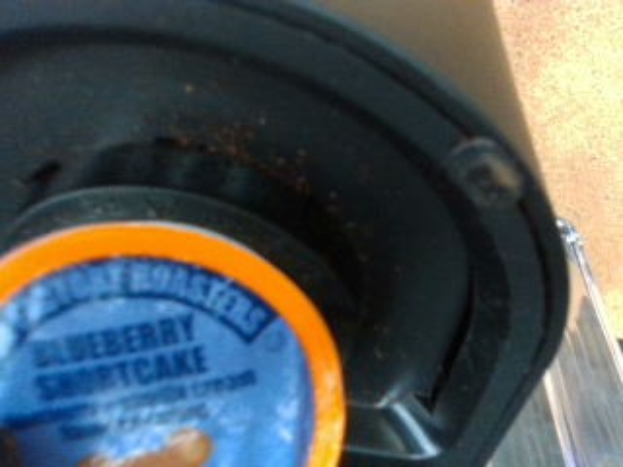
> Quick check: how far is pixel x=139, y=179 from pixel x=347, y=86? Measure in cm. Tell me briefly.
The actual distance between pixel x=139, y=179 and pixel x=347, y=86 is close to 3.2 cm.
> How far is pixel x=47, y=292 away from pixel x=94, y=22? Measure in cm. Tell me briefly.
Pixel x=47, y=292 and pixel x=94, y=22 sit about 3.0 cm from each other.
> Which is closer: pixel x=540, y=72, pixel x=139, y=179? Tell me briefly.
From the camera's viewpoint, the closer of pixel x=540, y=72 and pixel x=139, y=179 is pixel x=139, y=179.
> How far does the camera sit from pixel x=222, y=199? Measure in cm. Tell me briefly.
Looking through the camera, pixel x=222, y=199 is about 8.0 cm away.
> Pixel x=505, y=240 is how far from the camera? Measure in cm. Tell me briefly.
Relative to the camera, pixel x=505, y=240 sits at a depth of 7.8 cm.
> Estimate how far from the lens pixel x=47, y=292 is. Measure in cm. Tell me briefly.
Along the camera's viewing axis, pixel x=47, y=292 is 6.8 cm out.
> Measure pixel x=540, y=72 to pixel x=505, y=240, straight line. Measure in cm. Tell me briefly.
The actual distance between pixel x=540, y=72 and pixel x=505, y=240 is close to 30.9 cm.
